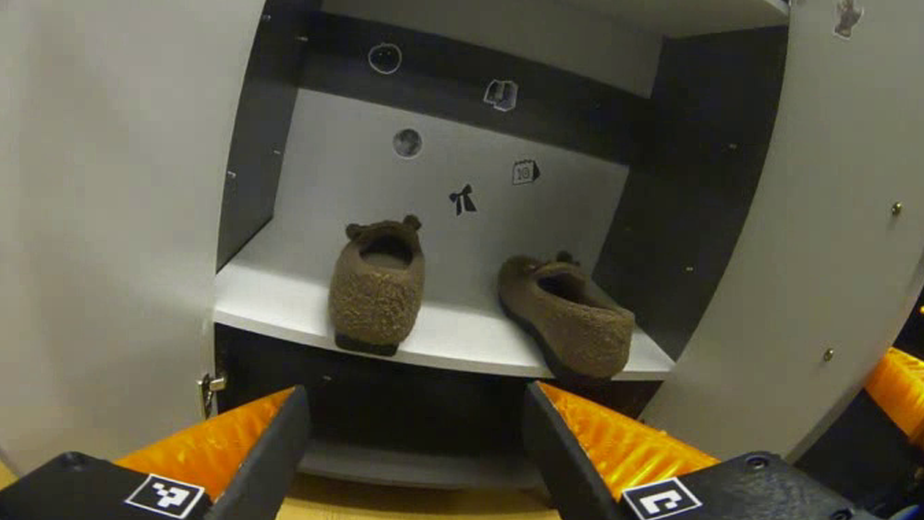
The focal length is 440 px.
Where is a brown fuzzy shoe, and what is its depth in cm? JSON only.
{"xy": [372, 302], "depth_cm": 33.7}
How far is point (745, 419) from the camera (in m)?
0.277
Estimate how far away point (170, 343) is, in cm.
25.1
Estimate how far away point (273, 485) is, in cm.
9.7
